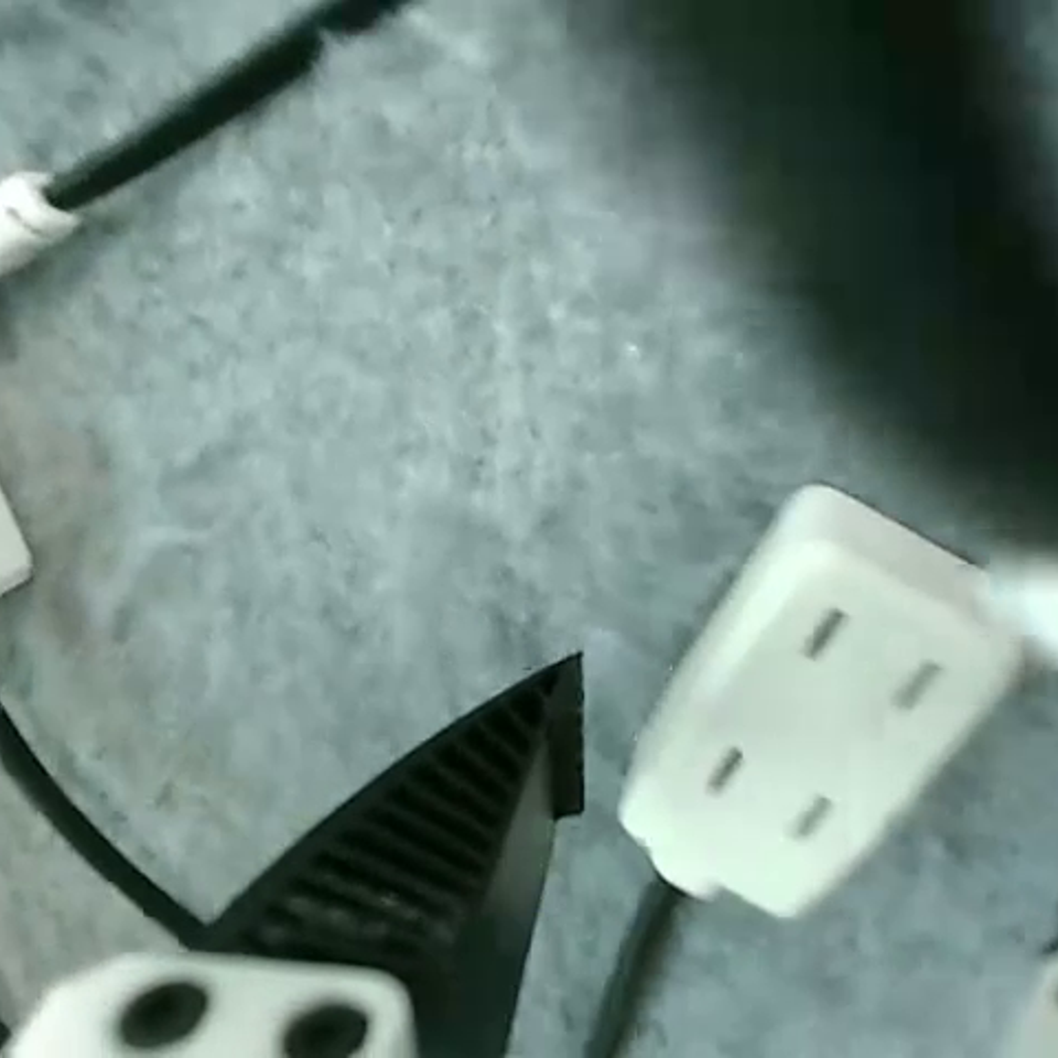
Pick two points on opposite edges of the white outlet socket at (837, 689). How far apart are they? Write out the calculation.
True size: about 5.4 cm
Endpoints: (701, 898), (932, 544)
Apparent size = sqrt((932 - 701)^2 + (898 - 544)^2) = 423 px
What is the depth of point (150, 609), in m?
0.146
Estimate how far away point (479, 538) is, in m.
0.132
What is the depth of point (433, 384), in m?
0.126
